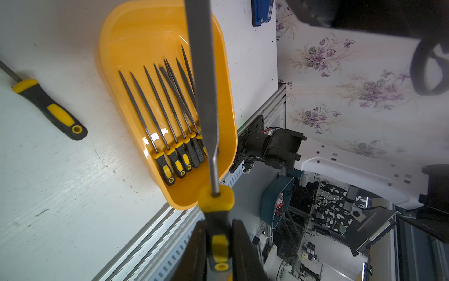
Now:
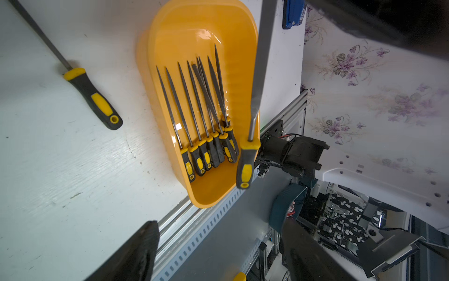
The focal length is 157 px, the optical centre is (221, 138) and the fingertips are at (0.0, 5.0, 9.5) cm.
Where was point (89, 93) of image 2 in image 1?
[44, 105]
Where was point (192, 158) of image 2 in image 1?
[170, 161]
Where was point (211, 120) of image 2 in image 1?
[187, 121]
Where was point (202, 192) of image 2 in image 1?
[183, 194]
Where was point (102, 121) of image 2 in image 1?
[64, 133]
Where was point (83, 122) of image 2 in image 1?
[43, 135]
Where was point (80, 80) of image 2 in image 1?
[32, 91]
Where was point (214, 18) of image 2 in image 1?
[176, 19]
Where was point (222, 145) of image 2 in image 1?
[201, 145]
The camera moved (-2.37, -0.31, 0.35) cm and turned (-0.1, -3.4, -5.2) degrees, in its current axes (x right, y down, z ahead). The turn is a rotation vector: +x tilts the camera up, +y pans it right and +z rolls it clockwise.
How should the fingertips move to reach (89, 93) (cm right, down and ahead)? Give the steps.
Match in image 1: (44, 105)
Lens distortion: small
With the camera's turn undone = (44, 105) rotated by (0.1, 3.4, 5.2) degrees = (67, 92)
Shift in x = 67 - 89 = -22 px
Pixels from centre = 67 - 221 = -154 px
Depth = (focal length * move right - pixels from centre * move ahead) / shift = (157 * (-2.37) - (-154) * 0.35) / (-22) = (-372.09 - (-53.9)) / (-22) = -318.19 / (-22) = 14.5 cm
Right of the camera ~ -12.3 cm
Down from the camera ~ -3.8 cm
Offset = (right, down, depth) - fingertips = (-12.3, -3.8, 14.5) - (0.0, 5.0, 9.5) = (-12.3, -8.8, 5.0) cm
Between the fingers? no
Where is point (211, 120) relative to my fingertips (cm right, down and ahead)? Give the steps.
Match in image 1: (187, 121)
Lens distortion: small
With the camera's turn undone = (187, 121) rotated by (0.1, 3.4, 5.2) degrees = (198, 118)
Shift in x = 198 - 211 = -13 px
Pixels from centre = 198 - 221 = -23 px
Depth = (focal length * move right - pixels from centre * move ahead) / shift = (157 * (-2.37) - (-23) * 0.35) / (-13) = (-372.09 - (-8.05)) / (-13) = -364.04 / (-13) = 28.0 cm
Right of the camera ~ -1.8 cm
Down from the camera ~ -3.0 cm
Offset = (right, down, depth) - fingertips = (-1.8, -3.0, 28.0) - (0.0, 5.0, 9.5) = (-1.8, -8.0, 18.5) cm
Between the fingers? no
